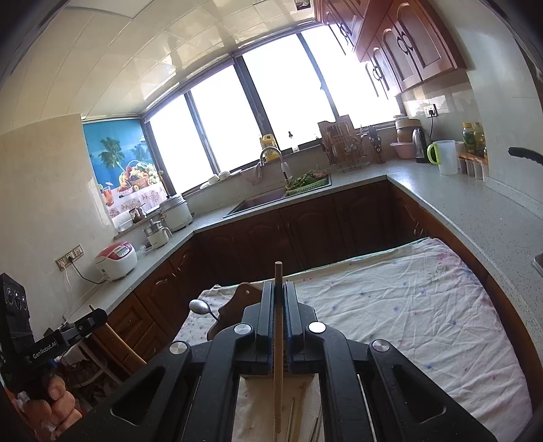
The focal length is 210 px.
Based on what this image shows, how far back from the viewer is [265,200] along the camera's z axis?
1677 mm

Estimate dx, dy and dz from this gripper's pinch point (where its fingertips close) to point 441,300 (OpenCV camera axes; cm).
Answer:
(33.5, 9.9, 17.9)

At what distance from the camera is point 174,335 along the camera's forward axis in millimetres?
1122

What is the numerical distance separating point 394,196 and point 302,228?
0.614m

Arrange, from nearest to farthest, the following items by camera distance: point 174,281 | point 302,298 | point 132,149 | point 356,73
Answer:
1. point 302,298
2. point 174,281
3. point 356,73
4. point 132,149

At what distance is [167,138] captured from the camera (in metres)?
2.039

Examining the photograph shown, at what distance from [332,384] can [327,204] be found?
1.249 m

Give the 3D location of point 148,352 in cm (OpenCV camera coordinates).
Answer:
(-72.8, 67.9, 89.4)

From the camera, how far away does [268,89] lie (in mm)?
1641

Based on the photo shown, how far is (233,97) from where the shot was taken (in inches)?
68.43

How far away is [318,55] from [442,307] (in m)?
2.095

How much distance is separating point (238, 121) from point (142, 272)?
160.9 centimetres

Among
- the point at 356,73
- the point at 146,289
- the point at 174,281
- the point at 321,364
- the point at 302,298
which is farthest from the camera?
the point at 356,73

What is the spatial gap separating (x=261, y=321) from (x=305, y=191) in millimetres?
1297

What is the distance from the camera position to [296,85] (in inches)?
61.89

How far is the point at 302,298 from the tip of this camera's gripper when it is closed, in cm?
40.3

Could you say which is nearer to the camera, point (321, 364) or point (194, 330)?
point (321, 364)

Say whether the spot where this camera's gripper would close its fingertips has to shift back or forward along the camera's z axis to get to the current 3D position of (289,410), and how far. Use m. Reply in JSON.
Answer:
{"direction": "forward", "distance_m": 0.120}

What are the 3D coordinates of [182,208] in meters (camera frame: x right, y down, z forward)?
(-0.873, -0.234, 1.805)

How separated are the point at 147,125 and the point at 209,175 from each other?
3.613 ft

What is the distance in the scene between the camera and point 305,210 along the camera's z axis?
128.9 centimetres

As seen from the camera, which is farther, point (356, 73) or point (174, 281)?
point (356, 73)

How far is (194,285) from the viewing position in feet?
4.699

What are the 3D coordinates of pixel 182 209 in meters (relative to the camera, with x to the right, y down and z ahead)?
(-0.867, -0.218, 1.803)

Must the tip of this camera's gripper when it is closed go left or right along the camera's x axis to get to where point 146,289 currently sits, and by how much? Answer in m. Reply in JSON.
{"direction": "left", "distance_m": 0.763}

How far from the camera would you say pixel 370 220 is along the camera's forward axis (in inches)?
47.77

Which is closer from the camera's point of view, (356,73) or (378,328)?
(378,328)
